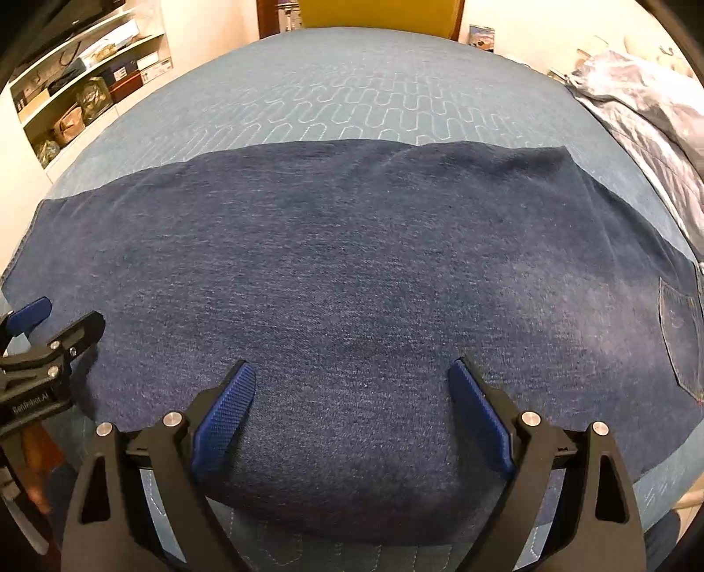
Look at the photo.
The surface at (379,407) — depth (centimetres)? Round it. Answer in a sentence. Answer: In this image, the depth of the surface at (379,407) is roughly 11 centimeters.
In this picture, how far from the camera is the surface at (408,85) (centimetres)? Round it. Answer in a sentence. Answer: As far as I can tell, the surface at (408,85) is 34 centimeters from the camera.
How far away from the viewer does the surface at (416,402) sit (centimetres)? Round it. Answer in a sentence. Answer: In camera coordinates, the surface at (416,402) has a depth of 11 centimeters.
Compare the depth of the surface at (523,146) and the surface at (493,325); which is closer to the camera? Answer in a sentence. Answer: Of the surface at (523,146) and the surface at (493,325), the camera is closer to the surface at (493,325).
which one closer to camera, the surface at (541,365) or the surface at (273,493)? Answer in a sentence. Answer: Comparing the surface at (541,365) and the surface at (273,493), the smaller distance from the camera belongs to the surface at (273,493).
What distance is there between the surface at (493,325) and the surface at (379,407) (centimetres)? Round it. Answer in a sentence. Answer: The distance separating the surface at (493,325) and the surface at (379,407) is roughly 8 centimeters.
